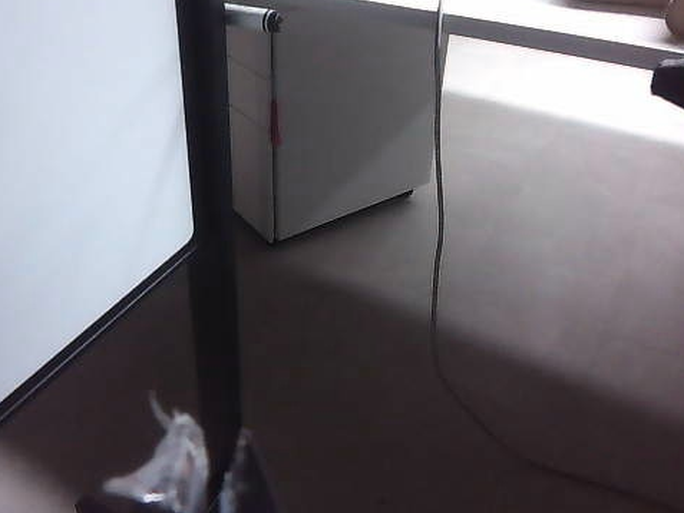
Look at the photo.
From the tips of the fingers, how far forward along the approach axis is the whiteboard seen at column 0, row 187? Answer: About 23.6 centimeters, forward only.
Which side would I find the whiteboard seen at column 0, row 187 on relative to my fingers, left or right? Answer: My answer: left.
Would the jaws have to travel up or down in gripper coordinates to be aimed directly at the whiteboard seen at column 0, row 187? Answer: It's down.
